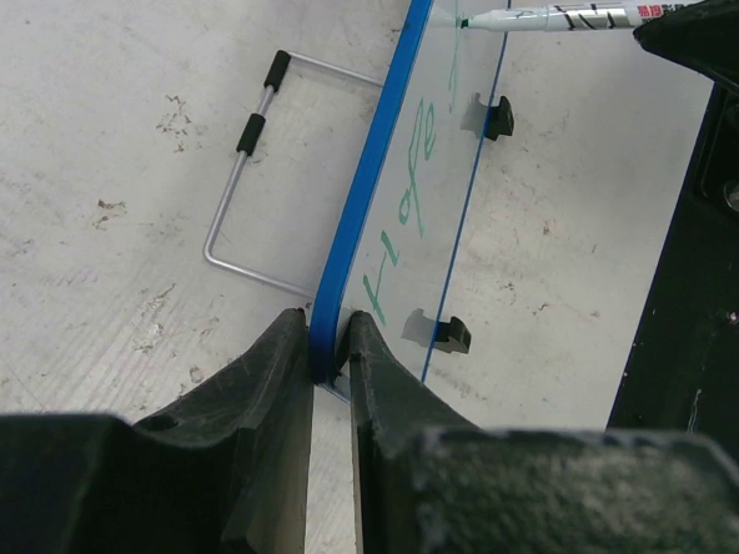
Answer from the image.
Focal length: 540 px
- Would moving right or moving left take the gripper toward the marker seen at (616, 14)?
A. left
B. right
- B
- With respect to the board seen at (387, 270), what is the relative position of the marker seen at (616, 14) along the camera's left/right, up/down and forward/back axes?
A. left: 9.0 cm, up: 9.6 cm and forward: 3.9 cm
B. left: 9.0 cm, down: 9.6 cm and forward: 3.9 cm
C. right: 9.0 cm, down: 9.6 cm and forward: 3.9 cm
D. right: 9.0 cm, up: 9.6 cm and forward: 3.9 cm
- D
